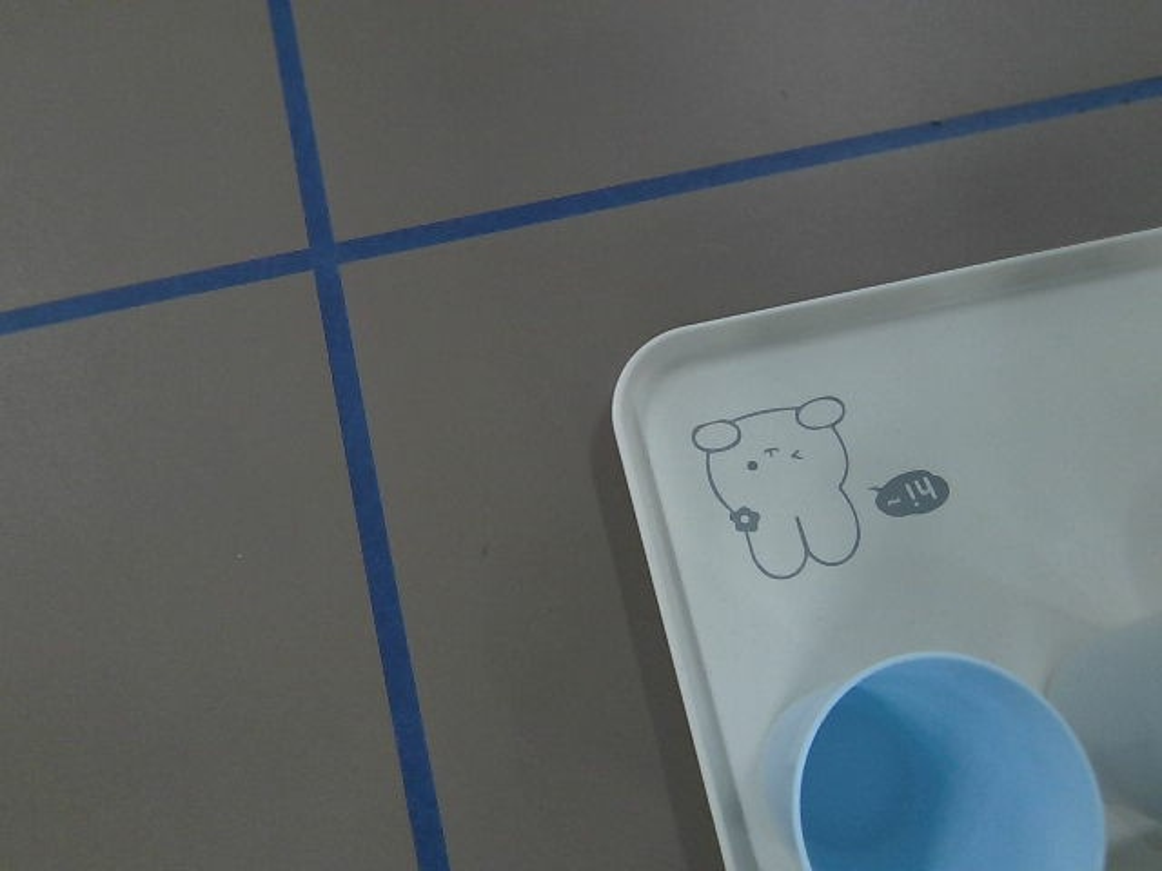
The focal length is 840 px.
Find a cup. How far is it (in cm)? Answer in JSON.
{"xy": [930, 763], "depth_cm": 27.8}
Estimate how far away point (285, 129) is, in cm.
35.6
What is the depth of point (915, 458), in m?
0.319
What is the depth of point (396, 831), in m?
0.281
